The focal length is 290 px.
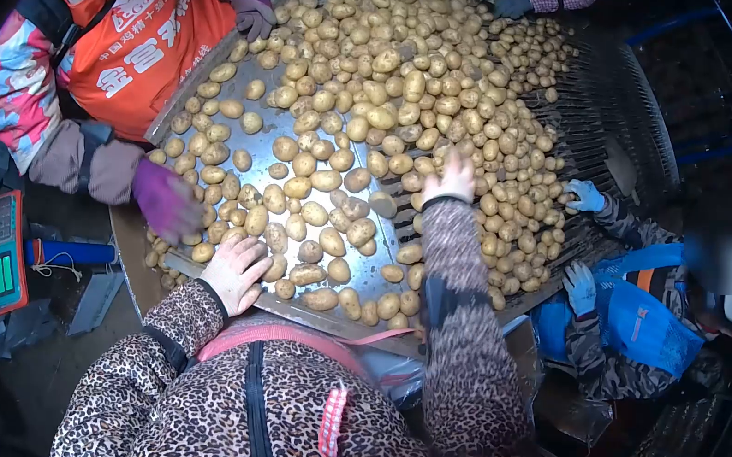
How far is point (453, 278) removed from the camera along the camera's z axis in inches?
14.21

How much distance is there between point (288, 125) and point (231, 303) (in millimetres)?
361

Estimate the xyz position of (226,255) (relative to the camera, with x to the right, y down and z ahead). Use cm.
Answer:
(-23.0, 4.1, 42.4)

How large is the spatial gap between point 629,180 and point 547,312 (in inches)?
26.43

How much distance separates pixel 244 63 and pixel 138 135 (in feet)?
0.92

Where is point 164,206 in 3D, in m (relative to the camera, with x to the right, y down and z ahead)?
(-0.320, -0.041, 0.368)

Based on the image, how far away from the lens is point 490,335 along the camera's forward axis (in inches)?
11.96

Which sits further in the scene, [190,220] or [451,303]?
[190,220]

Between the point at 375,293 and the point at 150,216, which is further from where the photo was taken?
the point at 375,293

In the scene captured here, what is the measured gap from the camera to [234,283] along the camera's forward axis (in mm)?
410

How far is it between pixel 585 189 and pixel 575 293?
0.924 ft

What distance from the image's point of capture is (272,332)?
1.307ft

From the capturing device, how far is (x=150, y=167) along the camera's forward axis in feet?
1.13

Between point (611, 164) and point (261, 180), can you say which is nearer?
point (261, 180)

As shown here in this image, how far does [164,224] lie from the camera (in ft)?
1.25

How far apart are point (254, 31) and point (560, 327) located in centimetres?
118.0

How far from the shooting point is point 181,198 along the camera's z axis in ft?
1.25

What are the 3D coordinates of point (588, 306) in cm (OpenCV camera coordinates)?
(54.7, 18.1, 52.1)

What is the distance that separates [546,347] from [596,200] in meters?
0.50

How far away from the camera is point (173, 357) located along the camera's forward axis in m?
0.29

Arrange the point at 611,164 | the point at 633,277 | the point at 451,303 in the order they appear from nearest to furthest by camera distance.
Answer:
the point at 451,303, the point at 633,277, the point at 611,164

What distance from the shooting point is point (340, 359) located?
411mm

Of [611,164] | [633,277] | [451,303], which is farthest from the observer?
[611,164]
